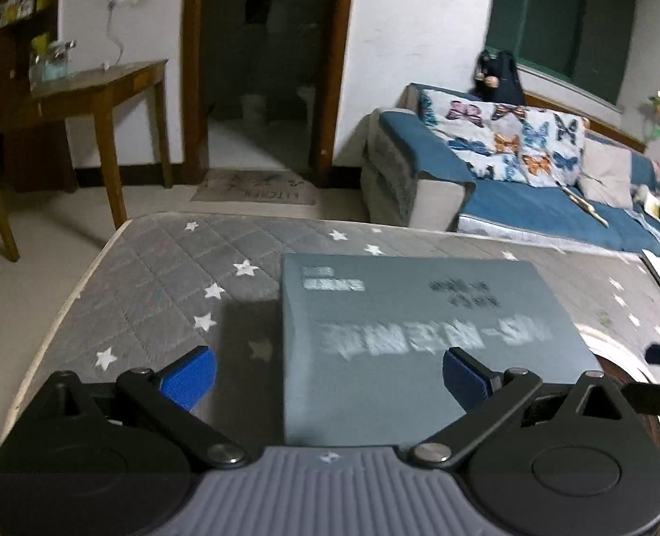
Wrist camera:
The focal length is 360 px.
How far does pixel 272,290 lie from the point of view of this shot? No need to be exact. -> Close to 38cm.
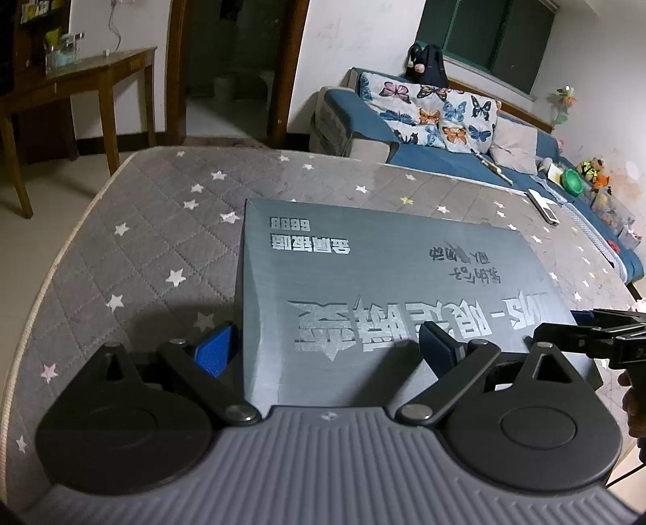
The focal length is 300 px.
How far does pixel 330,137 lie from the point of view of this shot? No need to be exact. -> Close to 155cm.
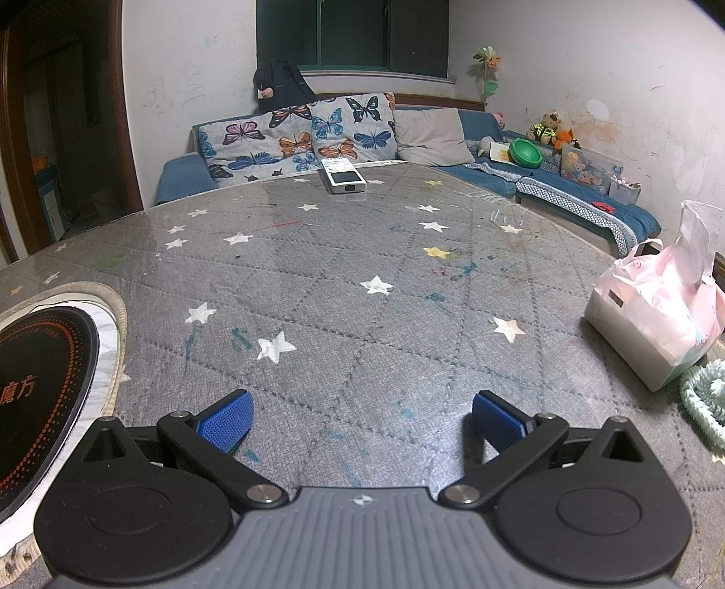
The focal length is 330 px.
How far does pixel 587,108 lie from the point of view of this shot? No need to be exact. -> Close to 178cm.
